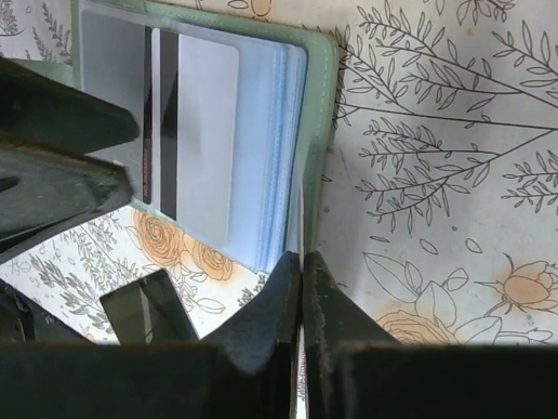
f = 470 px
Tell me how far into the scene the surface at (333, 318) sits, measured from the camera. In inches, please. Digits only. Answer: 3.5
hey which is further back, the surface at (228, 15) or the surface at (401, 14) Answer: surface at (228, 15)
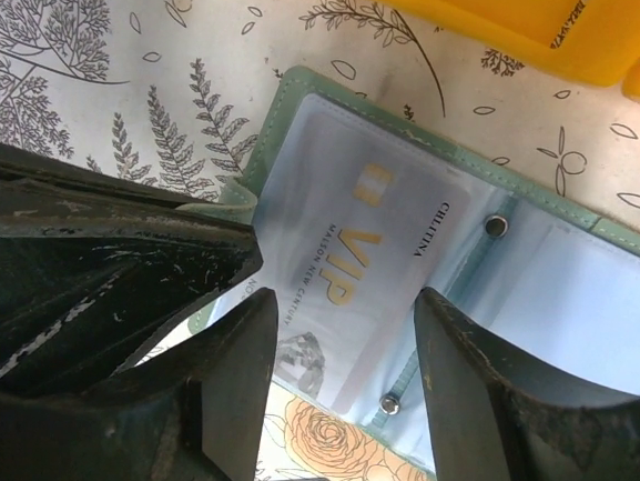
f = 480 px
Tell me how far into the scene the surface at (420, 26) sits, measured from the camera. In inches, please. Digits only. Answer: 5.4
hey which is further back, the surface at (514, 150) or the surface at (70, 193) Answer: surface at (514, 150)
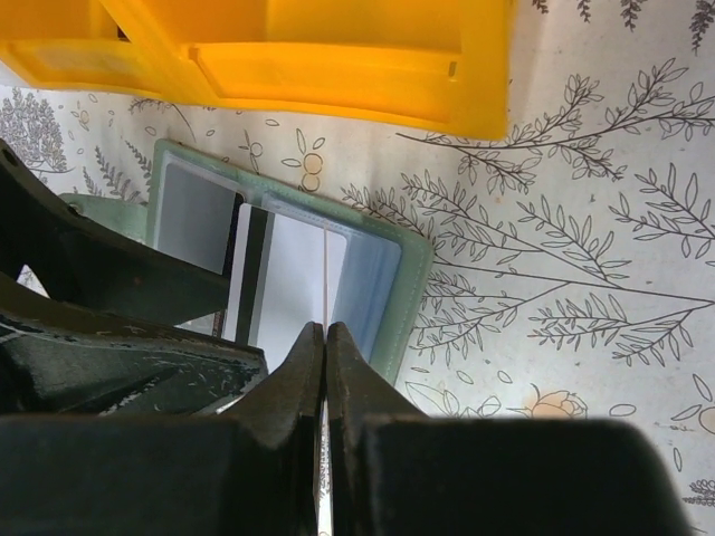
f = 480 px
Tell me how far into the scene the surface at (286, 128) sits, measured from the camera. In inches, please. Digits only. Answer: 8.3
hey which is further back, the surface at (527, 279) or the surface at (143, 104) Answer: surface at (143, 104)
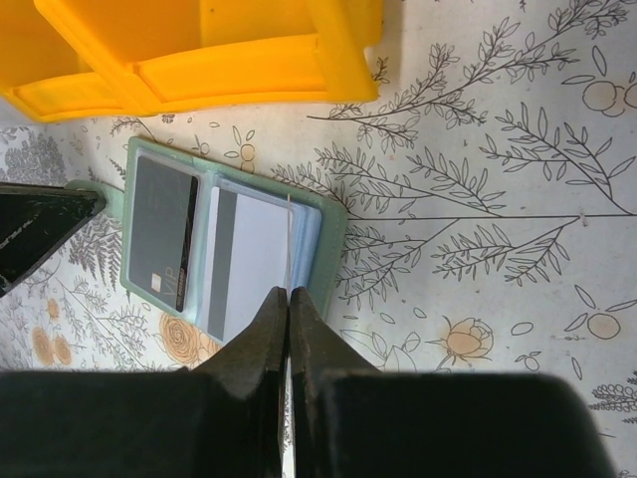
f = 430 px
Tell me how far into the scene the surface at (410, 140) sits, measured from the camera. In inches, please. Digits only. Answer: 7.0
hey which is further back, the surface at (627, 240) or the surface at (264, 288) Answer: surface at (264, 288)
